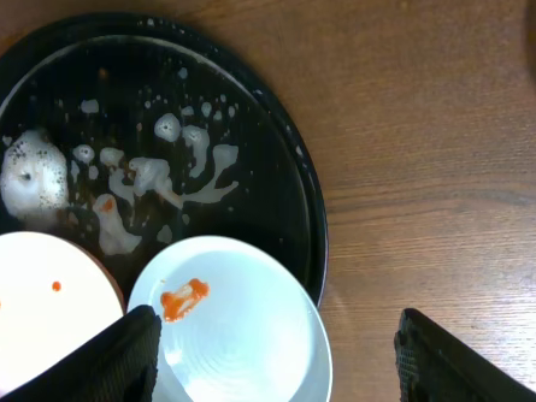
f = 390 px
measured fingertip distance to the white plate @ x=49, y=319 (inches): 14.8
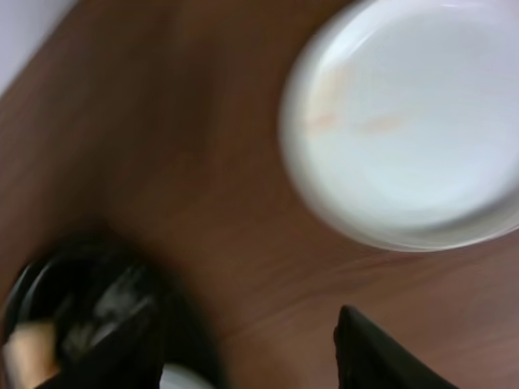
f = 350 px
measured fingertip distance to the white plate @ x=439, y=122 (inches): 9.0
